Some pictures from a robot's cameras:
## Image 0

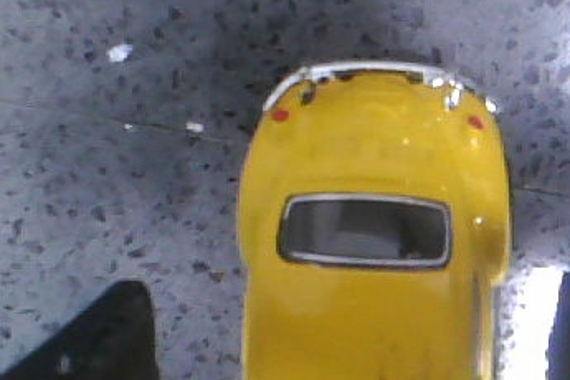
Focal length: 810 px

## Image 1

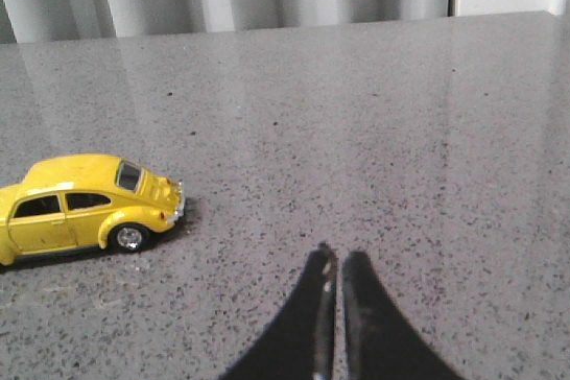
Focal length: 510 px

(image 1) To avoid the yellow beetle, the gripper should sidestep right.
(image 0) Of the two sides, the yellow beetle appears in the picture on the right.
